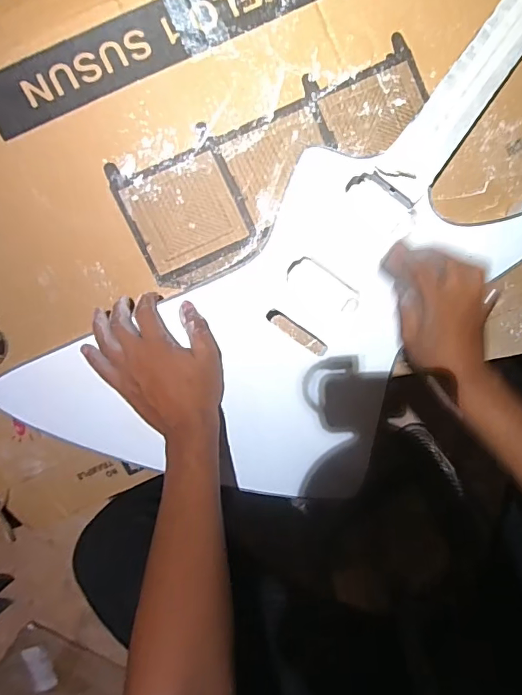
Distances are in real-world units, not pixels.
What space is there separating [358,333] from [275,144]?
230 millimetres

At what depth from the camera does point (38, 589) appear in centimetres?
104.7

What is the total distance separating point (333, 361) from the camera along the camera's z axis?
49.0 cm

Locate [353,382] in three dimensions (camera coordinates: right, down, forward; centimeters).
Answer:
(10.8, 3.7, 49.4)

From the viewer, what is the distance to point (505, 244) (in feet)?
1.479

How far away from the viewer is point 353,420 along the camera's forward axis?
1.637 feet

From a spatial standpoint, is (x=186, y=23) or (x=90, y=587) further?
(x=90, y=587)

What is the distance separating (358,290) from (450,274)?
10.2 centimetres

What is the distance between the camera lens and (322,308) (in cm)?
49.4

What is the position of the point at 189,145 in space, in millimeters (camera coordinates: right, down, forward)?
(-71, -223, 507)

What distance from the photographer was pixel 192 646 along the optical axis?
334mm

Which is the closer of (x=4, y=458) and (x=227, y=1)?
(x=227, y=1)

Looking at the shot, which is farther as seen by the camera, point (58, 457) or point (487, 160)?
point (58, 457)

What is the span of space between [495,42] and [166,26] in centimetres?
34.1

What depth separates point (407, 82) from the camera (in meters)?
0.479

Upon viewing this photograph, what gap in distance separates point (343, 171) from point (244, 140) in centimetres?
11.9

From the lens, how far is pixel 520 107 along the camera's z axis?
0.471 m

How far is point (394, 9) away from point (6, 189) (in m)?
0.461

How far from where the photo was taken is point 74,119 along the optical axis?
506 millimetres

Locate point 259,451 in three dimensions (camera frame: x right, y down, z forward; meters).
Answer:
(0.006, 0.113, 0.515)

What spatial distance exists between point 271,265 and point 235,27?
0.839 ft
